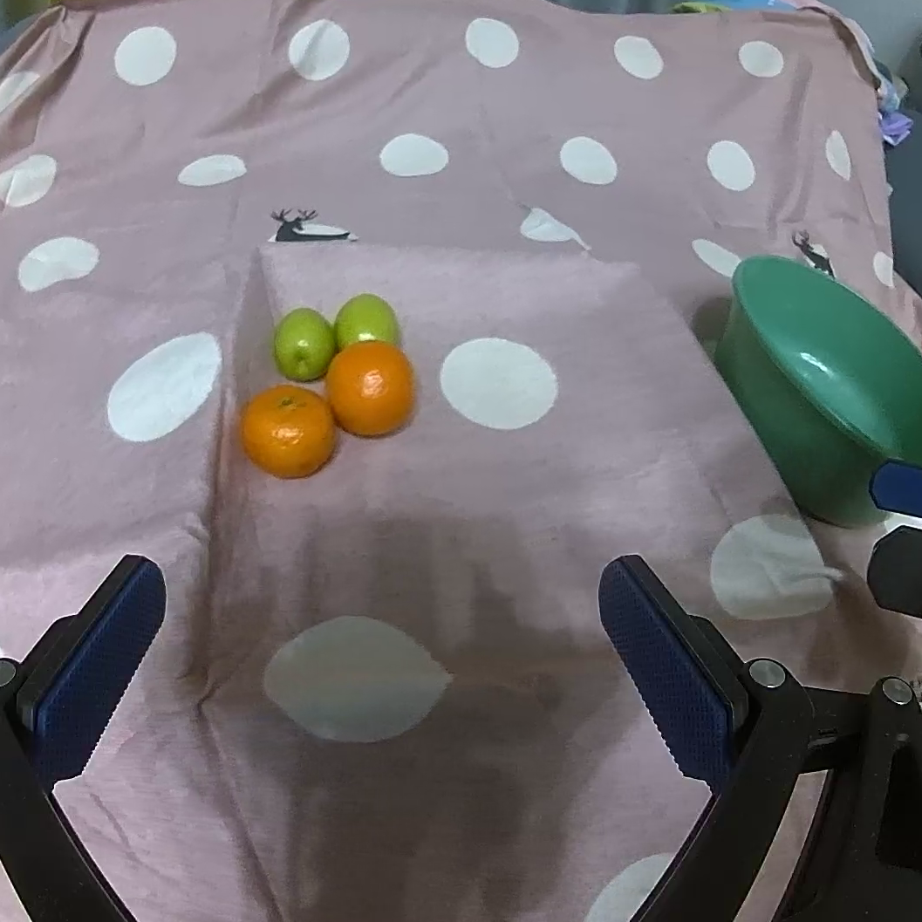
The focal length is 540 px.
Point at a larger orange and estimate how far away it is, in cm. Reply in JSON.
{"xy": [367, 378], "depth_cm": 24.9}
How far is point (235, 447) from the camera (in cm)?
23.5
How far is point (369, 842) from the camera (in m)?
0.128
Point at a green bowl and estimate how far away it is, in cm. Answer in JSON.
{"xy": [836, 393], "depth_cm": 31.3}
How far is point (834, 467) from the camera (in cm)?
20.7
